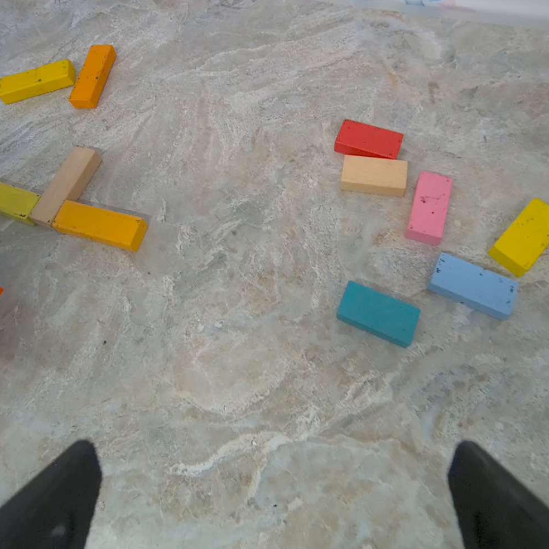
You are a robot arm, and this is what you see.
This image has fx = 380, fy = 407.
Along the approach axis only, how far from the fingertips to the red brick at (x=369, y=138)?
316 mm

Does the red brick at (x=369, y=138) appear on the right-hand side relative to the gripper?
Yes

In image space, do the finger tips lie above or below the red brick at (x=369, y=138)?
Below

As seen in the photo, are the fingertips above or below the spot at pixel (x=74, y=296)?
Below

